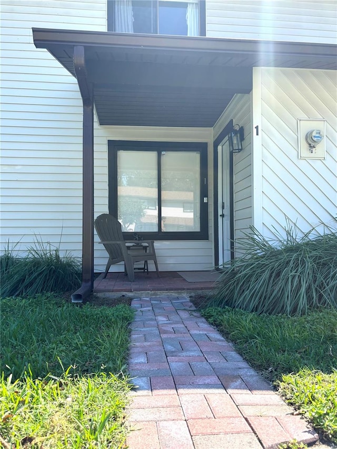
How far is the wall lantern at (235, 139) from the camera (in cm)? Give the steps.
Edge pixels: (236, 124), (236, 153)
Real size ≈ 36.8 cm
Size in pixels = 153 - 124 = 29 px
Focal length ≈ 310 px
Depth = focal length × real size / size in pixels = 310 × 36.8 / 29 = 393.4 cm
